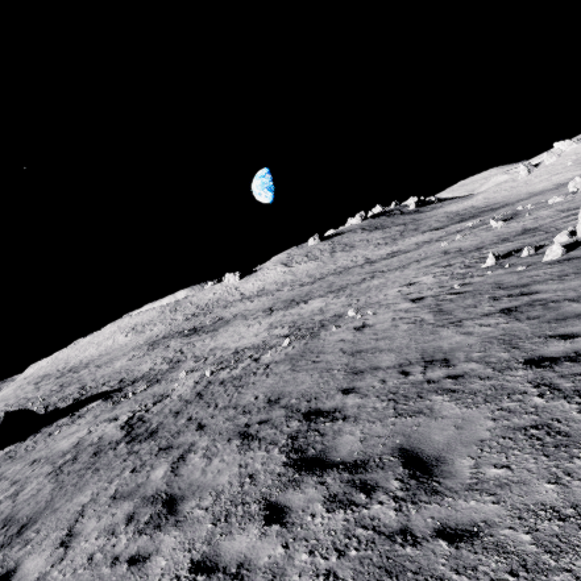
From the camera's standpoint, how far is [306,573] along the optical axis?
4.50 metres

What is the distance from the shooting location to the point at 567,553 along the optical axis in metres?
3.71

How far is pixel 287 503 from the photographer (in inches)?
232

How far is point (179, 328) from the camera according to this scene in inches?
2614

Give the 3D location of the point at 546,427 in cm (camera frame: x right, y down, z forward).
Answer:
(294, 156, 549)

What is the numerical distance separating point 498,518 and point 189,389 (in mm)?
14899

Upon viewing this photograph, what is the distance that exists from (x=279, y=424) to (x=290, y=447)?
1373 mm

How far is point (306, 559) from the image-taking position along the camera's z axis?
471 centimetres

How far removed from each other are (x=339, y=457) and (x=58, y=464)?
10931 mm

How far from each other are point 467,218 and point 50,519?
221 ft

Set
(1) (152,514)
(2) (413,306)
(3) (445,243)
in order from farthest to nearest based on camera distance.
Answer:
(3) (445,243)
(2) (413,306)
(1) (152,514)

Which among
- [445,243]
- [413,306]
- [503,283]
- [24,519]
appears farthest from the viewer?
[445,243]

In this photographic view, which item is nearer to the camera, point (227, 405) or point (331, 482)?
point (331, 482)

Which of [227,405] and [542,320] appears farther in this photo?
[227,405]

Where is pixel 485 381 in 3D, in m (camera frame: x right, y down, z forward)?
(3.10, 1.42, 7.41)

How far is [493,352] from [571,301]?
275 cm

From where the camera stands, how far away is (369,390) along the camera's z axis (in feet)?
29.8

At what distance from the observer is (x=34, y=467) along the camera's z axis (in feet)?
47.4

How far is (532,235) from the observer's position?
75.6 feet

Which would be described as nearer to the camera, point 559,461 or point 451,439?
point 559,461

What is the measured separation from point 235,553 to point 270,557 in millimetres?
548

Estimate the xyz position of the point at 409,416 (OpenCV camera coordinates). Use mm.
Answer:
(1819, 1948, 7162)

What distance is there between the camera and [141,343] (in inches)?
2640
